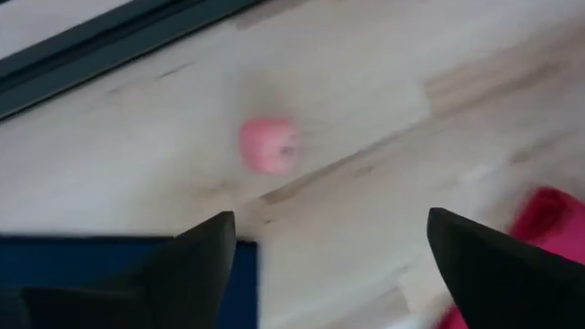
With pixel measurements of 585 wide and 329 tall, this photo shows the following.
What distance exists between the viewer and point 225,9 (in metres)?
0.146

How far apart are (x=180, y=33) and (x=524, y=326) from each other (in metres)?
0.163

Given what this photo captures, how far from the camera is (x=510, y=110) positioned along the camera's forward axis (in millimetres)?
189

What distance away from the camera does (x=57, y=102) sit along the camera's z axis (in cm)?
16.6

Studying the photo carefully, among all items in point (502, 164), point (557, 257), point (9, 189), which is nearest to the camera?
point (557, 257)

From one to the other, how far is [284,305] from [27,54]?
7.78 inches

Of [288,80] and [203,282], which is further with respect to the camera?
[288,80]

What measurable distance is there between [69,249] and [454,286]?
203 mm

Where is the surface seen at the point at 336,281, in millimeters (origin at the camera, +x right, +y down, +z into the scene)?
(30, 79, 211)

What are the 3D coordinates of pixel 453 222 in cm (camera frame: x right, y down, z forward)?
(4.7, 1.7, 9.0)

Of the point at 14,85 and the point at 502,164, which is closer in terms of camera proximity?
the point at 14,85

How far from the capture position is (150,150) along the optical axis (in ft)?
0.584

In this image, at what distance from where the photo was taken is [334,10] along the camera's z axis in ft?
0.544

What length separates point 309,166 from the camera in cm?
18.8

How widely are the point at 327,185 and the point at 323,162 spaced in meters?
0.015

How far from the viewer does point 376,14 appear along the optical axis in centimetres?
16.8

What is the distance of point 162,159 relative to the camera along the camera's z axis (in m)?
0.180

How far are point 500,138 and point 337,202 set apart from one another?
0.361 ft

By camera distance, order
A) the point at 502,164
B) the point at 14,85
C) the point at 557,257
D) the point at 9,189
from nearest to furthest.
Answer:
the point at 557,257 → the point at 14,85 → the point at 9,189 → the point at 502,164

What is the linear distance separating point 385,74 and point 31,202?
0.694 ft

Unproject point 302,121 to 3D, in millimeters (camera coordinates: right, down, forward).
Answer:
(6, -25, 181)

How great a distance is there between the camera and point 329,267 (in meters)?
0.207

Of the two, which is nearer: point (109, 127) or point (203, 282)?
point (203, 282)
